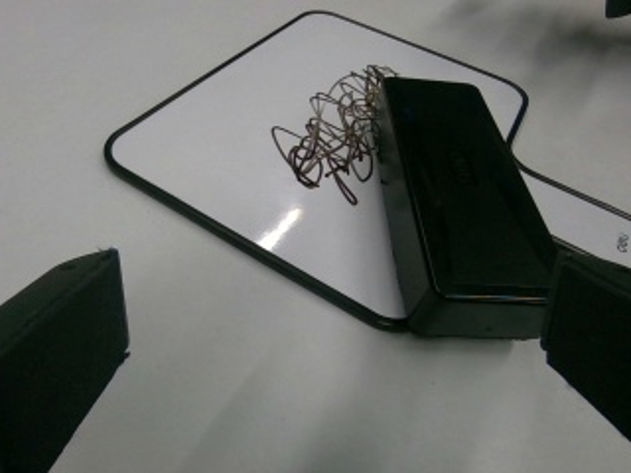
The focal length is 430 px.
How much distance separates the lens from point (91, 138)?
0.202m

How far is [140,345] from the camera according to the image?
143 millimetres

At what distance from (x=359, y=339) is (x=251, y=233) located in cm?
6.1

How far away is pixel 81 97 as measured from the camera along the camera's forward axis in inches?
8.69

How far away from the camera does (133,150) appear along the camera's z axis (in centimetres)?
19.7

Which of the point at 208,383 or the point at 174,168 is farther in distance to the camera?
the point at 174,168

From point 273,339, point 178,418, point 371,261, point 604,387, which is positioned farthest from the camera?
point 371,261

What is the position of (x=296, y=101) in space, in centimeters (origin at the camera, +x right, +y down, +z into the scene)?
(-1.1, -7.5, 23.7)

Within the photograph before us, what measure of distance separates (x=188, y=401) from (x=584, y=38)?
0.391 metres

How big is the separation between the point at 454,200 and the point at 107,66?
8.20 inches

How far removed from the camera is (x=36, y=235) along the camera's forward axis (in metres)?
0.164

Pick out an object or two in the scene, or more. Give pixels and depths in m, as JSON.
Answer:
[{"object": "scribble", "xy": [332, 138], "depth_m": 0.219}]

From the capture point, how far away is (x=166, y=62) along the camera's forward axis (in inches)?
9.90

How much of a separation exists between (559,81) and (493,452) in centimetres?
25.9

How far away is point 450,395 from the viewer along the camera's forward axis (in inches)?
5.80

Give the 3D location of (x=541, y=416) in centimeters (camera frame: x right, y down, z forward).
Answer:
(7.6, 6.1, 14.7)

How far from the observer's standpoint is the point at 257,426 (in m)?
0.132

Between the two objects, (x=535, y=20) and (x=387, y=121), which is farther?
(x=535, y=20)
